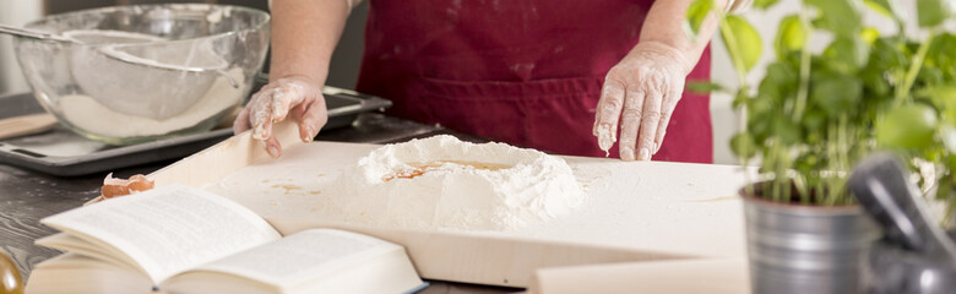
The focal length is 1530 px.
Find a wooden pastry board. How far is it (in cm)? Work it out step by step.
Pixel: (498, 256)
Edges: (155, 178), (743, 232)
Size in the image = sqrt((743 - 155)^2 + (232 - 178)^2) = 590 px
Real size: about 56.0 cm
Distance = focal length * real size / size in the image = 1530 * 56.0 / 590 = 145.2 cm
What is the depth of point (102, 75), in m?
1.853
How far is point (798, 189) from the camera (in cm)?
106.4
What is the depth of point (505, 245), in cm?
135.4
